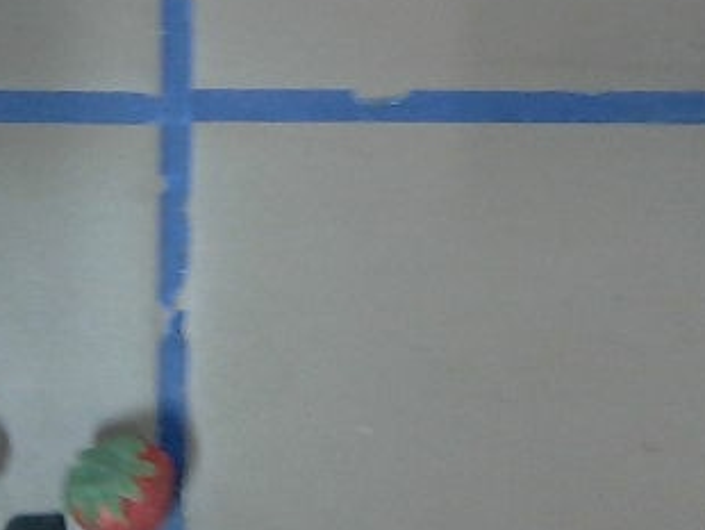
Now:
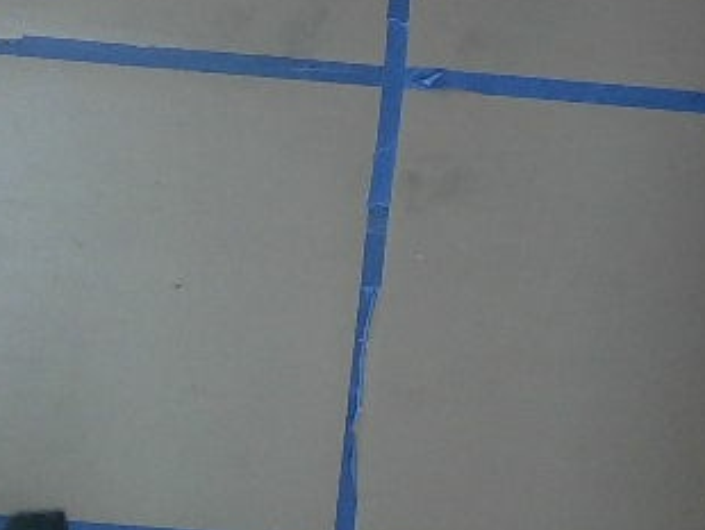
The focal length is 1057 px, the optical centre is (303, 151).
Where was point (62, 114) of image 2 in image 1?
[473, 206]
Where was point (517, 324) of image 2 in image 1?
out of view
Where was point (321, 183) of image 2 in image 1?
out of view
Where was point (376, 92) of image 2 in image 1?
out of view
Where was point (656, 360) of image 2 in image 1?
out of view
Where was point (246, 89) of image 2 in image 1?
out of view
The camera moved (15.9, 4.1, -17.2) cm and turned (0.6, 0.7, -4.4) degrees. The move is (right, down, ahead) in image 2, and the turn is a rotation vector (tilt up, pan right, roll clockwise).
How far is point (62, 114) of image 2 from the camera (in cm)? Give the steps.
Match in image 1: (473, 206)
Lens distortion: small
Without the rotation = (473, 206) rotated by (-0.6, -0.7, 4.4) degrees = (455, 229)
Disparity in x = 455 - 62 = 393 px
Pixels from centre = 455 - 303 = 152 px
Depth = (focal length * move right - pixels from centre * move ahead) / disparity = (1057 * 15.9 - 152 * (-17.2)) / 393 = (16806.3 - (-2614.4)) / 393 = 19420.7 / 393 = 49.4 cm
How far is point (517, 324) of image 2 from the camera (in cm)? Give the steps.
Match in image 1: out of view, so can't triangulate
Estimated depth: about 51.0 cm
